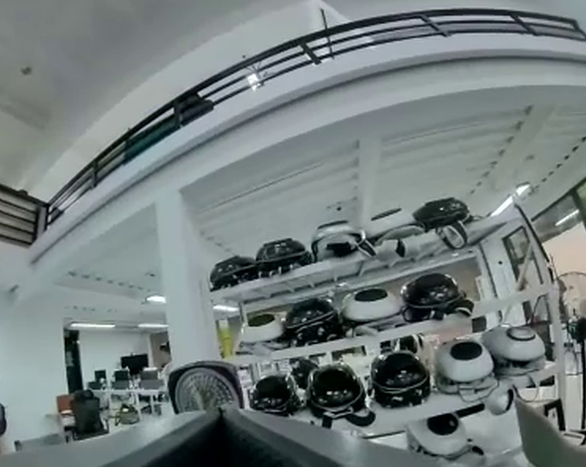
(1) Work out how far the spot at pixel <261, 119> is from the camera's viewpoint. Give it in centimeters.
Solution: 164.2
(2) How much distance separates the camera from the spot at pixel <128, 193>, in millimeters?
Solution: 1740
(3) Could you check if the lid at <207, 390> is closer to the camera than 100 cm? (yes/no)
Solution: Yes
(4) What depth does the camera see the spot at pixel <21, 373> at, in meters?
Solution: 1.760
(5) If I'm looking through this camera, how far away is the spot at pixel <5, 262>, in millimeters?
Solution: 1620
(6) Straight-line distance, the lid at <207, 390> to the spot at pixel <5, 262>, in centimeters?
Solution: 340.7
